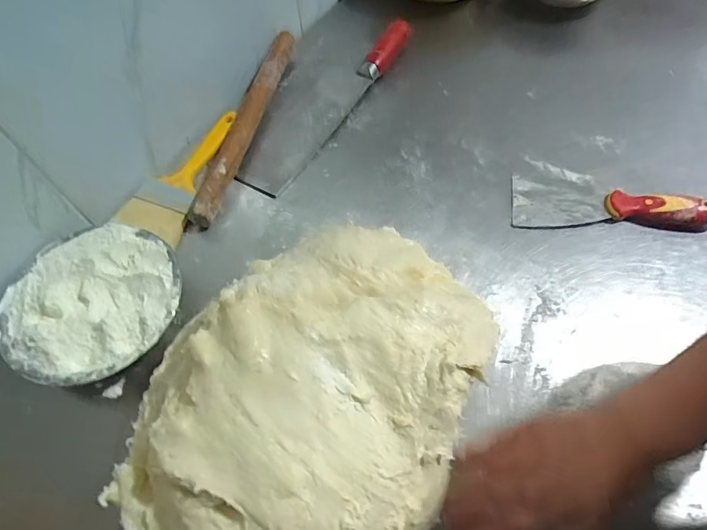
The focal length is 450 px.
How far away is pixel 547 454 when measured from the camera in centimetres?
31.9

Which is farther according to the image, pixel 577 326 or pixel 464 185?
pixel 464 185

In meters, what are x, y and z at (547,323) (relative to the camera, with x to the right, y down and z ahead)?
(0.179, 0.054, 0.408)

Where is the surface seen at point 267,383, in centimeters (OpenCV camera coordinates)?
(-5.4, 7.5, 28.2)

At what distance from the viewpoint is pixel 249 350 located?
290mm

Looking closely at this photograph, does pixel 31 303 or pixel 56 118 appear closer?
pixel 31 303

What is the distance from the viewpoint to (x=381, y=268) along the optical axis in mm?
353

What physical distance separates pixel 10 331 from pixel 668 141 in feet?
2.331

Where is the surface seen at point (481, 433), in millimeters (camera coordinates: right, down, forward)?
(104, 136, 357)

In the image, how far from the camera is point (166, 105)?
57.4 cm

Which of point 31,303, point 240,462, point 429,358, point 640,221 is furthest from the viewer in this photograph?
point 640,221

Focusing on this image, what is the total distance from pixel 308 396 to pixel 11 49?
1.654 ft

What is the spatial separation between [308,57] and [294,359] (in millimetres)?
449

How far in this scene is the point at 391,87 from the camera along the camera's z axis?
0.580 m

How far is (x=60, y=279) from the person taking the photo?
0.410m

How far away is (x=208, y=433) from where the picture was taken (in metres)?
0.273

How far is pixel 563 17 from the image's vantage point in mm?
646

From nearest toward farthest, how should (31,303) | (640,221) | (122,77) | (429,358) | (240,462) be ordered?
(240,462) < (429,358) < (31,303) < (640,221) < (122,77)

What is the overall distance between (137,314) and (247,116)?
0.862 ft

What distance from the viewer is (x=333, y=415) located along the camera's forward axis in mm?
279

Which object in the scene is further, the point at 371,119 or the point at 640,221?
the point at 371,119

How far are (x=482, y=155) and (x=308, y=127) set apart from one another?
20.8 centimetres

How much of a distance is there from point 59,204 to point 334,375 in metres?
0.326
